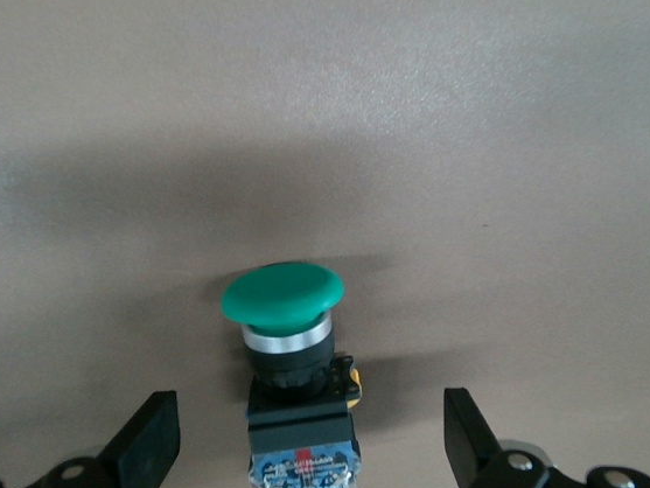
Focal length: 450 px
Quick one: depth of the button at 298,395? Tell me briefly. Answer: The button at 298,395 sits 15.0 centimeters from the camera.
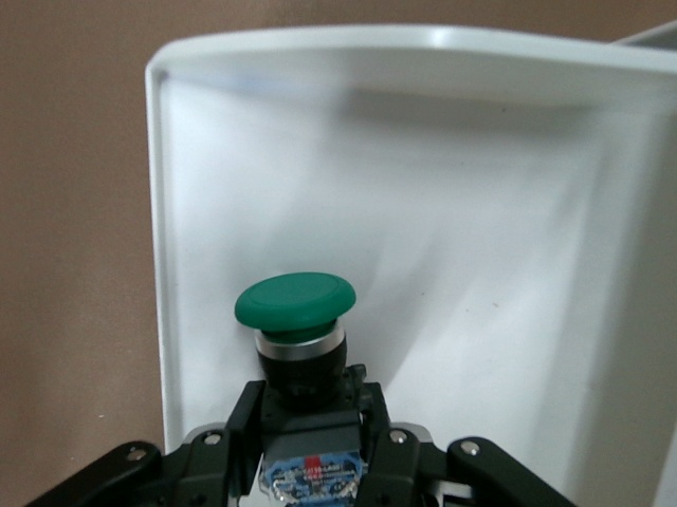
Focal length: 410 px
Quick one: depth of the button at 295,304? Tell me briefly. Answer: The button at 295,304 sits 12.6 centimeters from the camera.
